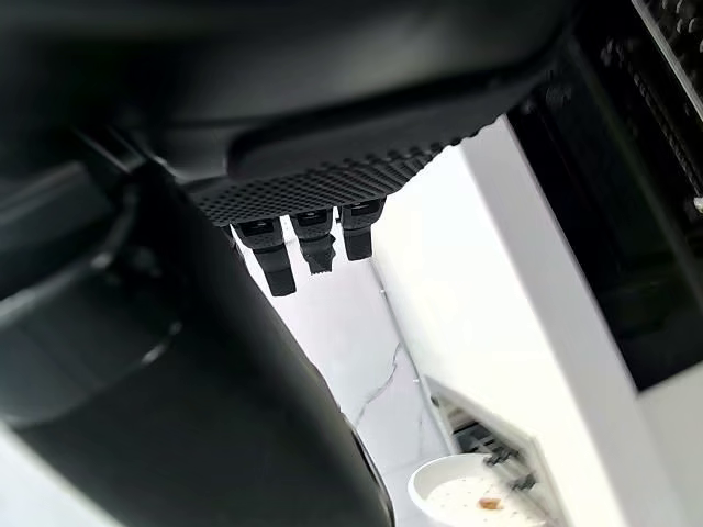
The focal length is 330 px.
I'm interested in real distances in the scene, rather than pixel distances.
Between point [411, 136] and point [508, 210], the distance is 7.0 inches.
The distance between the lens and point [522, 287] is 8.6 inches.
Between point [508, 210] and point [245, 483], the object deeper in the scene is point [508, 210].
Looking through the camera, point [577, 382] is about 8.4 inches away.
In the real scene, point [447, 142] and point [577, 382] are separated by 8.3 inches, point to point.
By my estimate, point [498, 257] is 9.1 inches from the camera.
